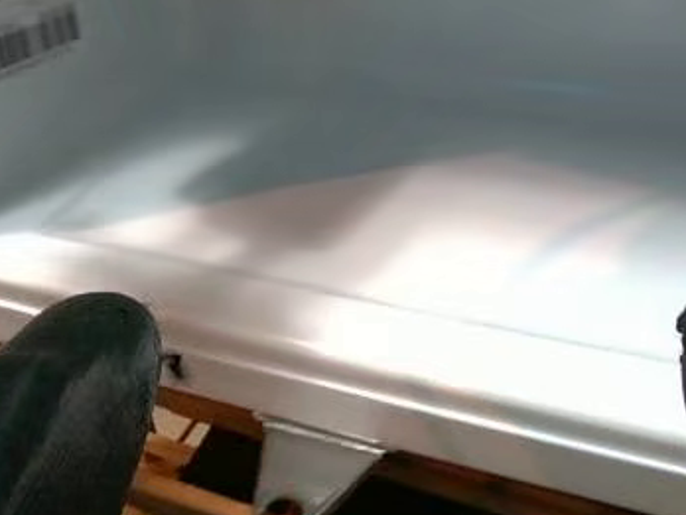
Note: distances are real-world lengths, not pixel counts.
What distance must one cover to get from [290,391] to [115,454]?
0.172 metres

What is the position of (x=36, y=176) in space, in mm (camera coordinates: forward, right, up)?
(346, -133, 35)

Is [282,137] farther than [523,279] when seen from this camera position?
Yes

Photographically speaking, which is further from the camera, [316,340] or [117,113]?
[117,113]

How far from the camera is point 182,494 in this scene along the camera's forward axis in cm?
28.4

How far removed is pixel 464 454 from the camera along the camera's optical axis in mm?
237

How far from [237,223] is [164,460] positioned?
0.096 metres

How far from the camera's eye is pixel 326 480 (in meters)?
0.248

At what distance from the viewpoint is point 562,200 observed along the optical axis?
1.035ft

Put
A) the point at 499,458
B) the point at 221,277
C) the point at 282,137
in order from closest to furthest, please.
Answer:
1. the point at 499,458
2. the point at 221,277
3. the point at 282,137

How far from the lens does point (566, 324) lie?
0.257 meters

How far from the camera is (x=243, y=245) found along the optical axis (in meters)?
0.311

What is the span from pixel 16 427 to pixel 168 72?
372 mm

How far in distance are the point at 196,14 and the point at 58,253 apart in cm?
16.4

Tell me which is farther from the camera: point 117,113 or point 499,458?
point 117,113

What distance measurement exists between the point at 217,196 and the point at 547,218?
0.449ft

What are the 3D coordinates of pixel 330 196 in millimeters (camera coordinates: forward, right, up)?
(334, -6, 26)

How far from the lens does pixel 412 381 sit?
0.246 metres

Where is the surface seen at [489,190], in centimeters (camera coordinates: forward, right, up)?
(32.6, 6.0, 2.8)

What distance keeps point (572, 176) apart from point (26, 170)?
0.230 m

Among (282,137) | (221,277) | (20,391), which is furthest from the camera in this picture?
(282,137)

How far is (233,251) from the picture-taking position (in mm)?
309

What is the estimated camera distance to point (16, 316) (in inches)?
11.74
